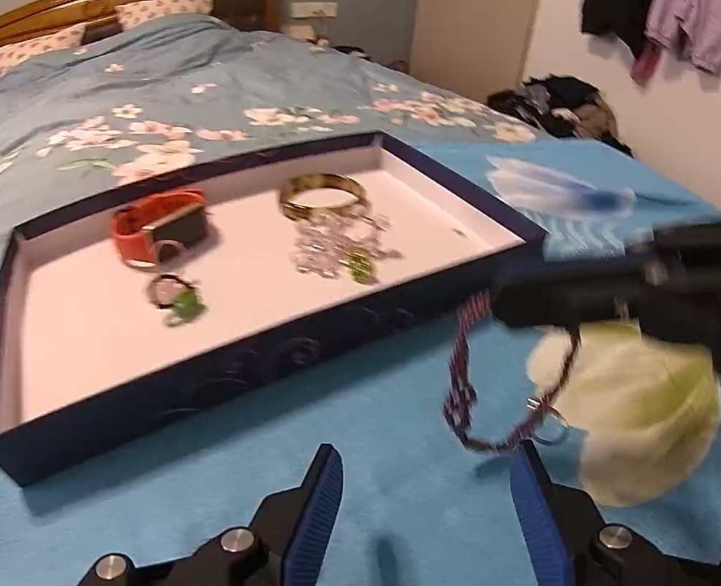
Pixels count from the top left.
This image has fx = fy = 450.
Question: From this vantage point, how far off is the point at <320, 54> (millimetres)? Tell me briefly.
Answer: 1310 millimetres, roughly.

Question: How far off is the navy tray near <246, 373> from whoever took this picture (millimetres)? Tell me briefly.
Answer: 174 millimetres.

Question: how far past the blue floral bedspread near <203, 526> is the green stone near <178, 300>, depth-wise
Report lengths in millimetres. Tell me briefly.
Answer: 79 millimetres farther.

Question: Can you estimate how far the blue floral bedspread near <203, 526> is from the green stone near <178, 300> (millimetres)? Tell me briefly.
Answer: approx 115 millimetres

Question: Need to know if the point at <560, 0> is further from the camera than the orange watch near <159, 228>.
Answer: Yes.

